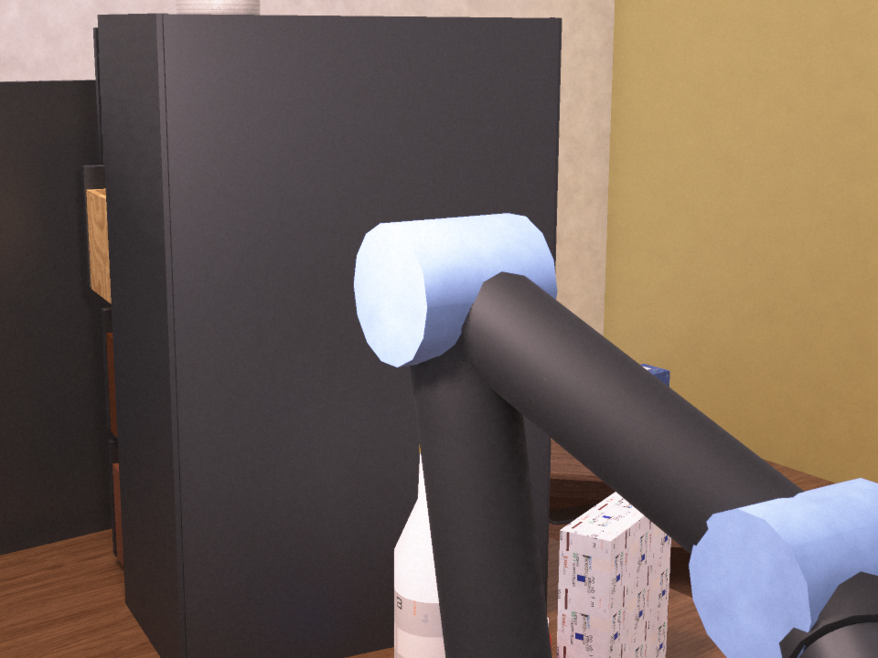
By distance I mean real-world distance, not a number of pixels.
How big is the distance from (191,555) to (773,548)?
68.9 centimetres

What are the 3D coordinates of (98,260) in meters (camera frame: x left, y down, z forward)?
(0.413, -0.084, 1.634)

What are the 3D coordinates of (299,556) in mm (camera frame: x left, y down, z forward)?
(146, 237, 1407)

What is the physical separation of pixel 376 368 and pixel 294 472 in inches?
5.34

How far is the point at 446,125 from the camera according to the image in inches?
54.48

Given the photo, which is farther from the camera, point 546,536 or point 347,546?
point 546,536

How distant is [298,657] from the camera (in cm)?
143.0

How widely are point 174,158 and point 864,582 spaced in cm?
73.8

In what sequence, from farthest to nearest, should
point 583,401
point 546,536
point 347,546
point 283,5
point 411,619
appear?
point 283,5 > point 546,536 > point 347,546 > point 411,619 > point 583,401

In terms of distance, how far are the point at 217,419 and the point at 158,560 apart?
0.192m

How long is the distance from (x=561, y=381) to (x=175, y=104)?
51.3cm

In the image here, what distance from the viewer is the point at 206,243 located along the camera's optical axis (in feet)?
4.245

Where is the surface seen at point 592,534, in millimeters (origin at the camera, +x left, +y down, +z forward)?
(-147, 198, 1296)

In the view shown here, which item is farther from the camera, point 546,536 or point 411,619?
point 546,536

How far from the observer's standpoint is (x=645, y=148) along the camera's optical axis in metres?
5.385

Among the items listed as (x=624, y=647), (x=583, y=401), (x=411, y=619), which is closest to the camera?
(x=583, y=401)

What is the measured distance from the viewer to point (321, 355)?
4.502ft

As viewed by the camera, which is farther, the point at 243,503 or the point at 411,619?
the point at 243,503

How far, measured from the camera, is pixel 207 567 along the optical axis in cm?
136.2

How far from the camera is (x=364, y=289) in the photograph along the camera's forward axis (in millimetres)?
1042

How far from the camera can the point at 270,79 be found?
1.290 meters

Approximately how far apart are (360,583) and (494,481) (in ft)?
1.593

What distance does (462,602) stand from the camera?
3.321ft
